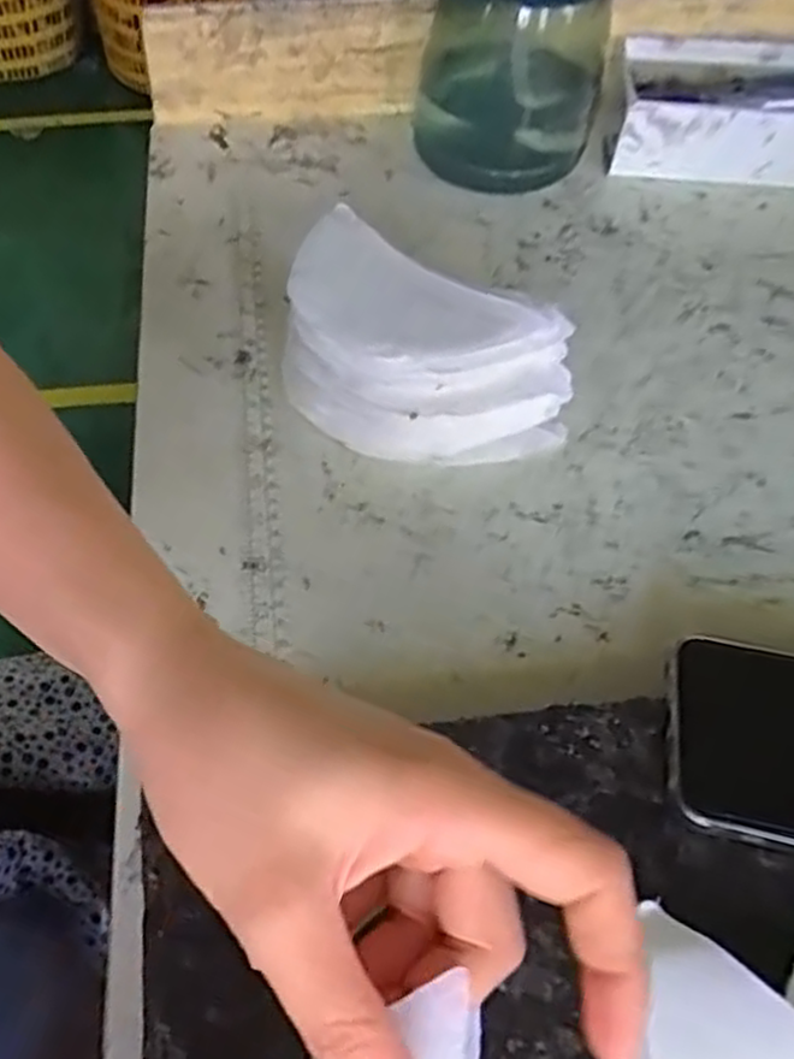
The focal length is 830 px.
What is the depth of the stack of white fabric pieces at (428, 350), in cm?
43.0
